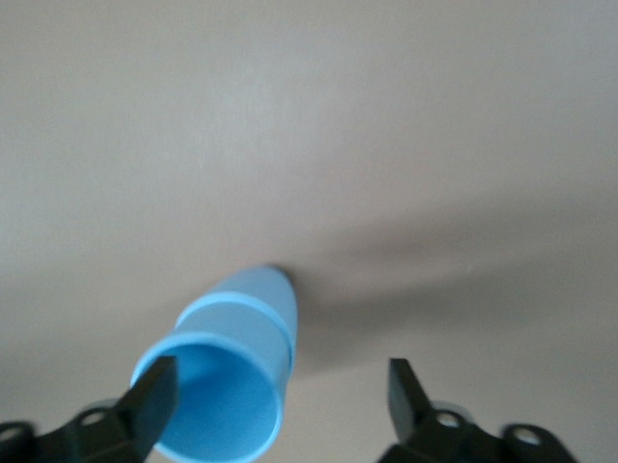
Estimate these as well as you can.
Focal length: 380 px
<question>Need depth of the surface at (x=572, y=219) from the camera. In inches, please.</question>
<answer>12</answer>
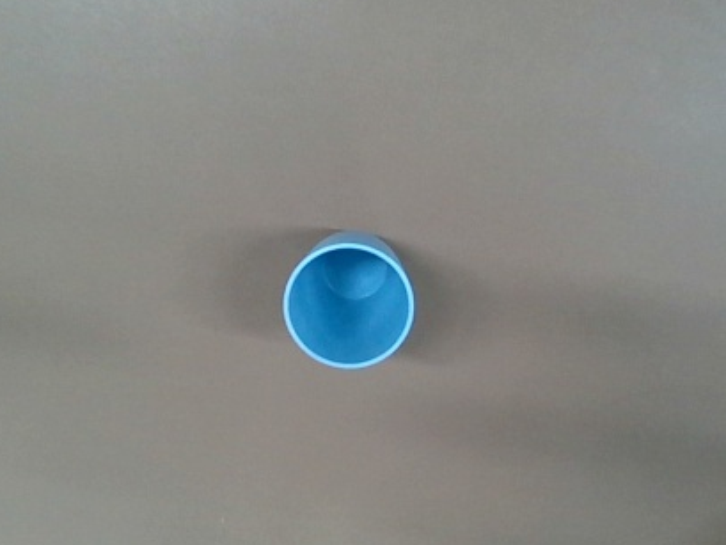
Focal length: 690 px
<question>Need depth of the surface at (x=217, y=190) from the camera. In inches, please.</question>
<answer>20</answer>
